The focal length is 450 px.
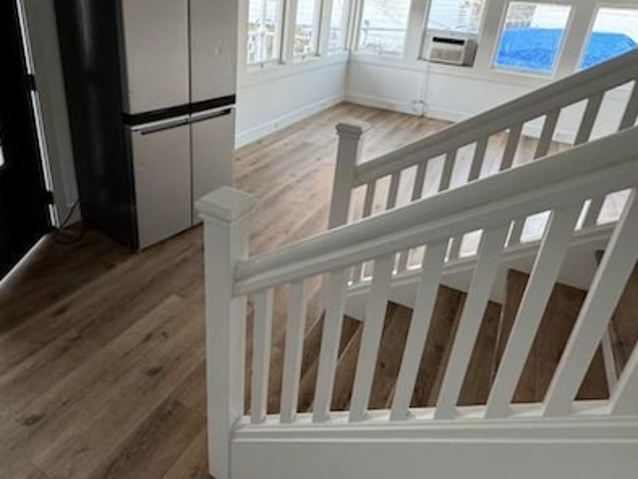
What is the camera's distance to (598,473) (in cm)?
97

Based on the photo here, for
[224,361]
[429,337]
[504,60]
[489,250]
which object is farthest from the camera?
[504,60]

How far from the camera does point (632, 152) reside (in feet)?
2.34

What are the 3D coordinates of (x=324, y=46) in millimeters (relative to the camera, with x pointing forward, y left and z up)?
(5708, -65, 2583)

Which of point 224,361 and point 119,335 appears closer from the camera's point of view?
point 224,361

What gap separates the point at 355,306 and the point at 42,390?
54.4 inches

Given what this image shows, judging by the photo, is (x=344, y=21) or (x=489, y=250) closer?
(x=489, y=250)

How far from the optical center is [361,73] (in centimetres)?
662

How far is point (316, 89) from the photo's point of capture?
19.5 feet

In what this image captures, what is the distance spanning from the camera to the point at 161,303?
95.1 inches

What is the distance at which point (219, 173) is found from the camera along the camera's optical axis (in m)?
3.22

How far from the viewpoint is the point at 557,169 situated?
30.0 inches

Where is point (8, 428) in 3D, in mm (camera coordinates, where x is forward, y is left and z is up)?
(1717, 1187, -709)

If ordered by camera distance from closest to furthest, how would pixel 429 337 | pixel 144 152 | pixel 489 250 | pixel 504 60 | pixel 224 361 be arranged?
pixel 489 250 < pixel 224 361 < pixel 429 337 < pixel 144 152 < pixel 504 60

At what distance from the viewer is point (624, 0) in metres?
4.98

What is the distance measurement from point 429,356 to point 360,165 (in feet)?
2.59

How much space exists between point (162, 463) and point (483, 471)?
3.75 ft

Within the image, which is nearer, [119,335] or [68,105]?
[119,335]

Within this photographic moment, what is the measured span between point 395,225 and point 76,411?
5.27 ft

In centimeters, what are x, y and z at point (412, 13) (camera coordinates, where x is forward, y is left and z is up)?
(600, -127, 314)

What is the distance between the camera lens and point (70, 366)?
1994 mm

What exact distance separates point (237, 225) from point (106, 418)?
1.21 m

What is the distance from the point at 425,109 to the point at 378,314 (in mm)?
5932
